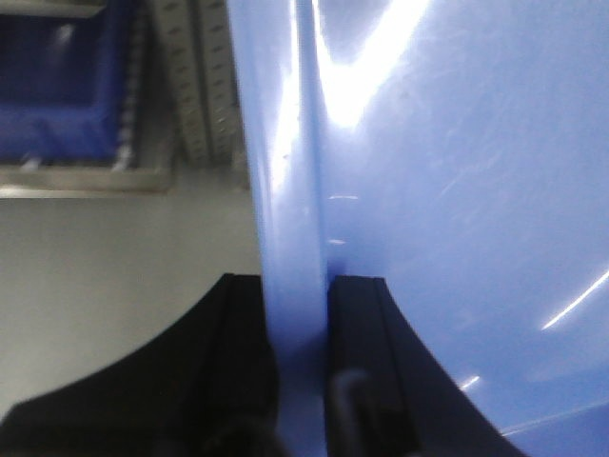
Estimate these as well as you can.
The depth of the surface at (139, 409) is 2.4 in.
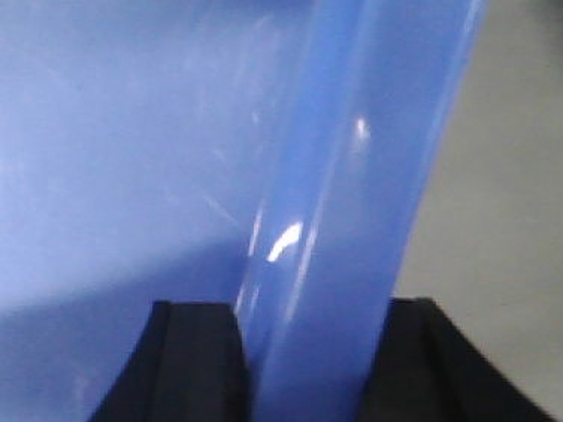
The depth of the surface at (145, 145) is 6.0 in.
